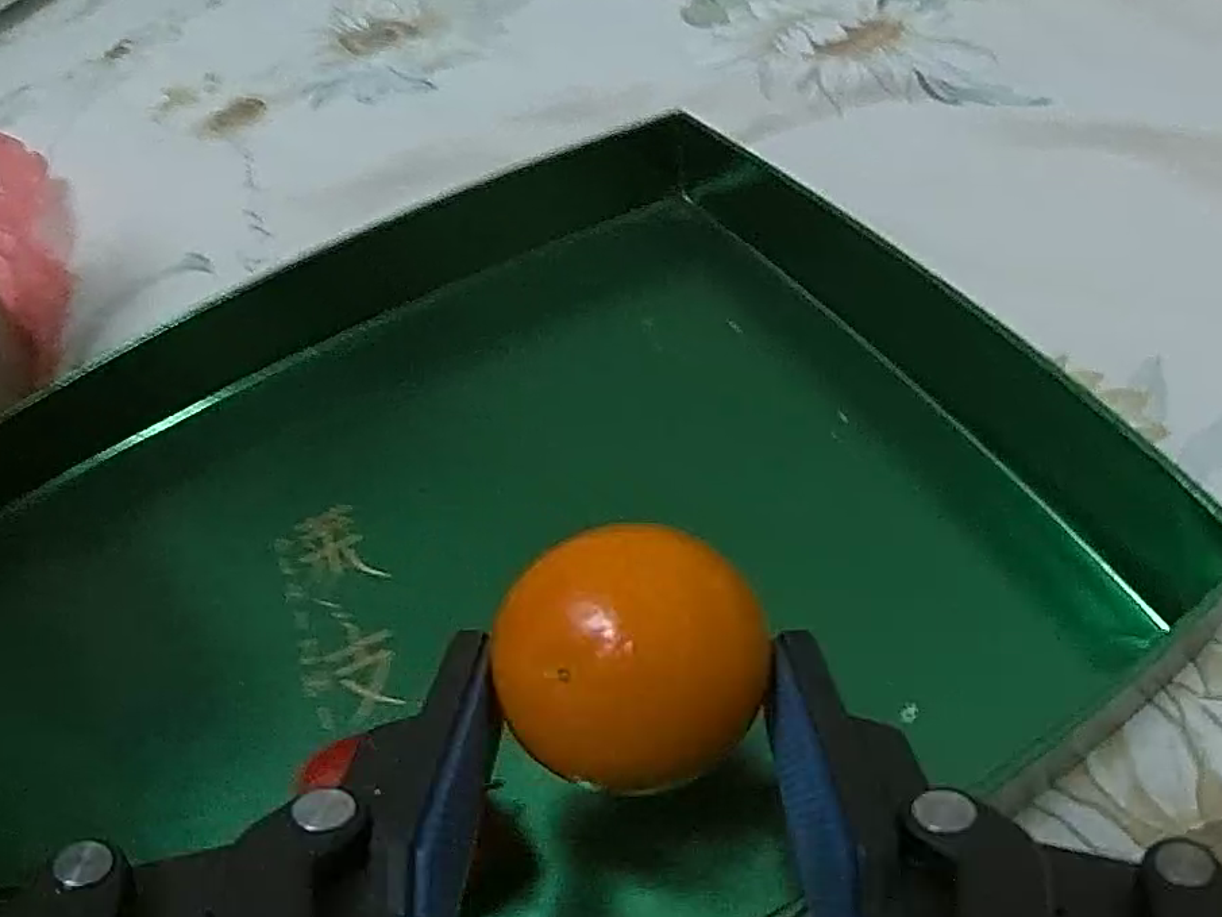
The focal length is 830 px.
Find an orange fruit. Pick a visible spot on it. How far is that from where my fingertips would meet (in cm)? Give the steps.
Where the fingertips would meet: at (638, 665), depth ≈ 12.9 cm
Orange fruit: at (628, 648), depth ≈ 10.0 cm
Forward = object depth - fingertip depth = 10.0 - 12.9 = -2.9 cm
Right of the fingertips ≈ -0.1 cm
Down from the fingertips ≈ -1.0 cm
Total distance = √(forward² + right² + down²) = √((-2.9)² + (-0.1)² + (-1.0)²) = 3.1 cm
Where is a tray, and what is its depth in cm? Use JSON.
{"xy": [216, 551], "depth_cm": 19.8}
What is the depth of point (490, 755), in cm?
10.8
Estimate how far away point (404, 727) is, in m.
0.095
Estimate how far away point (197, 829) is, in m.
0.143
